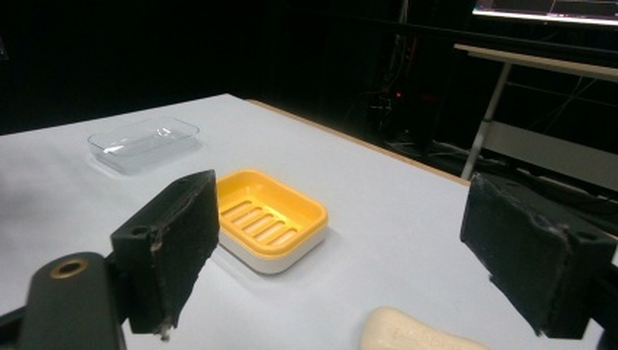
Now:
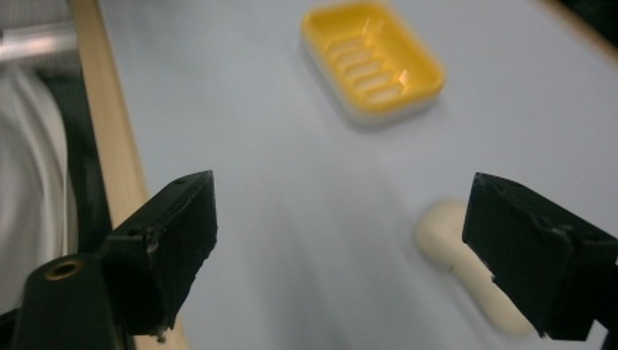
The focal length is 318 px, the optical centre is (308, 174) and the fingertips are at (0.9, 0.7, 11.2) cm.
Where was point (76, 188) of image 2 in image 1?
out of view
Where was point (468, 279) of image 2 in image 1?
out of view
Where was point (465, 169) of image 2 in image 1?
[377, 280]
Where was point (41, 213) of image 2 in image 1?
out of view
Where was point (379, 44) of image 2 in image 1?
[263, 202]
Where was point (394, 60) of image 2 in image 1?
[280, 212]
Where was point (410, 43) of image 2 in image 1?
[289, 194]
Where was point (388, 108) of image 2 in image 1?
[290, 246]
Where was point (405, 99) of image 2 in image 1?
[303, 236]
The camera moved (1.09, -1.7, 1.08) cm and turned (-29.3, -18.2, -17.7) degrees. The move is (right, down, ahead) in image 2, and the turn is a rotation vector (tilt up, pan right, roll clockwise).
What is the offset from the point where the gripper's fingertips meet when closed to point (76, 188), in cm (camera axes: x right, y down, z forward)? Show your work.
Same point in image 1: out of view, so can't triangulate
Depth ≈ 24.6 cm
Right of the camera ≈ -18.1 cm
Down from the camera ≈ 1.1 cm
Offset = (right, down, depth) - fingertips = (-18.1, 1.1, 24.6) - (0.9, 0.7, 11.2) = (-19.0, 0.4, 13.4) cm
Between the fingers? no
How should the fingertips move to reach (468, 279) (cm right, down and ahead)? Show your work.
Same point in image 1: out of view, so can't triangulate
Depth ≈ 20.7 cm
Right of the camera = (x - centre x) · depth / focal length = (468 - 308) · 20.7 / 318 = 10.4 cm
Down from the camera = (y - centre y) · depth / focal length = (279 - 174) · 20.7 / 318 = 6.8 cm
Offset = (right, down, depth) - fingertips = (10.4, 6.8, 20.7) - (0.9, 0.7, 11.2) = (9.5, 6.1, 9.5) cm
Between the fingers? no
